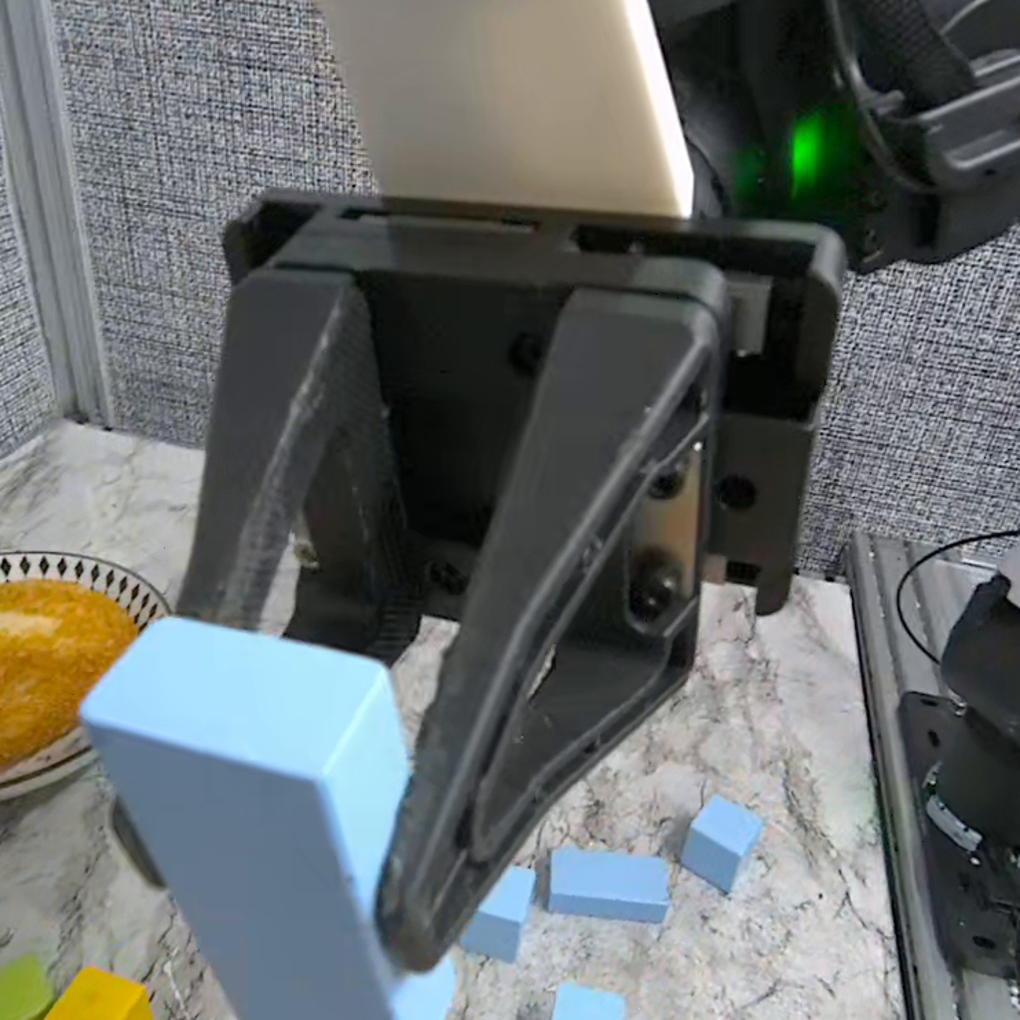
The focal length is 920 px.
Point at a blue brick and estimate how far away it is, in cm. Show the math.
Pixel: (600, 885)
Opposite edges: (550, 880), (668, 891)
Size in pixels = √((668 − 550)² + (891 − 880)²) = 119 px
Physical size ≈ 5.9 cm
Distance from the camera = focal length × physical size ÷ size in pixels = 920 × 5.9 ÷ 119 = 45.6 cm
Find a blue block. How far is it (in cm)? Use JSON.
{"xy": [242, 730], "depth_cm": 10.0}
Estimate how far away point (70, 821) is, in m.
0.473
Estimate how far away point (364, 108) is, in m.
0.139
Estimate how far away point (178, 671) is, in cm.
10.6
